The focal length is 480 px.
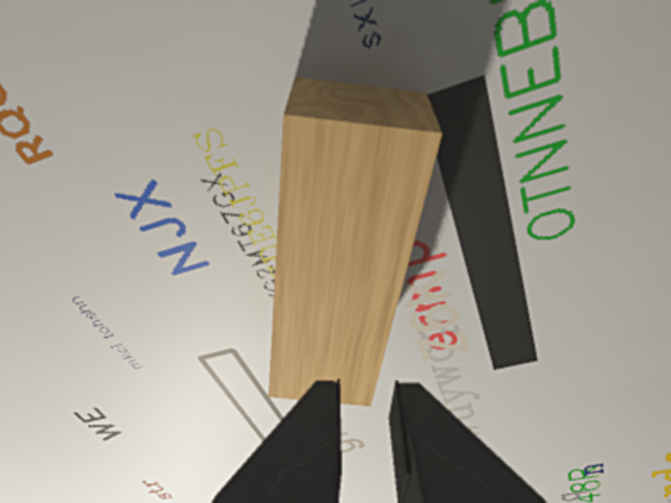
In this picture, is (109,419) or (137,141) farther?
(109,419)

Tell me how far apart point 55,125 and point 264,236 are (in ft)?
0.210

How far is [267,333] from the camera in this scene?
17.4 centimetres

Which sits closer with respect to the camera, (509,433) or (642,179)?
(642,179)

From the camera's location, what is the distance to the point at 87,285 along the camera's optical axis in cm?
16.3

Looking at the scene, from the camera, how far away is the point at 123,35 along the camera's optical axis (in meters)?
0.116

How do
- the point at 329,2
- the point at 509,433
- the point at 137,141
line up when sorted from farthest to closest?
the point at 509,433, the point at 137,141, the point at 329,2

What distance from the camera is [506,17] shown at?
112 millimetres

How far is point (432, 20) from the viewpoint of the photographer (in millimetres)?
112

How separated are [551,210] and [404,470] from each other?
0.093m

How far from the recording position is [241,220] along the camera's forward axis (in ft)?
0.479

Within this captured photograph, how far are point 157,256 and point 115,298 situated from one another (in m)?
0.026

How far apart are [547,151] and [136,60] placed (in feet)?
0.356

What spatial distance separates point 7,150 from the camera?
134 mm

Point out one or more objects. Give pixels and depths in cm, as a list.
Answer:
- block (345, 229): 11.6 cm

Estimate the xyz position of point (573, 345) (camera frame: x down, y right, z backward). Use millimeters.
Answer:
(34, 85, -175)

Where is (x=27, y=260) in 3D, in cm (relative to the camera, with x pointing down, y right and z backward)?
(0.3, -10.0, -15.7)

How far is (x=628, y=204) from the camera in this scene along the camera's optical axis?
0.460 ft
